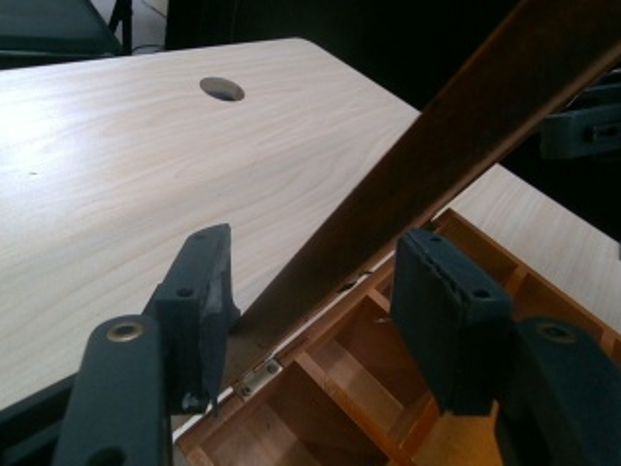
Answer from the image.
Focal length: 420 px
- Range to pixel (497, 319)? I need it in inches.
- 2.8 in.
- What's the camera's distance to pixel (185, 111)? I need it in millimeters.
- Depth: 391 mm.
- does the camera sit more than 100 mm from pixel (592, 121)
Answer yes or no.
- yes
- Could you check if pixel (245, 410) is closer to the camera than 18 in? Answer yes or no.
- yes
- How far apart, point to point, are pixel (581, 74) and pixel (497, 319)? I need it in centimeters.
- Looks like 3.7 cm.
